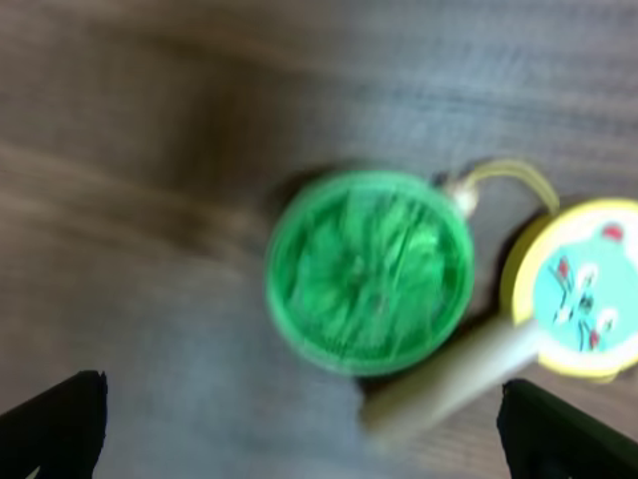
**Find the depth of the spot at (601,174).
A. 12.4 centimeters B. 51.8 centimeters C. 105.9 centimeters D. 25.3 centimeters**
A

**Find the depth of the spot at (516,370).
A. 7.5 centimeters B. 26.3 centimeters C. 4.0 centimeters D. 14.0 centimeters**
D

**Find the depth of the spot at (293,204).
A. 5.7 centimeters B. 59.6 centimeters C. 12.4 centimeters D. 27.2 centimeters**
C

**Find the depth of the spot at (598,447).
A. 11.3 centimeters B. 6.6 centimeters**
B

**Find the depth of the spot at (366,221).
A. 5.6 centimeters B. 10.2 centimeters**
B

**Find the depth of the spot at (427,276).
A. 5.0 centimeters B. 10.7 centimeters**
B

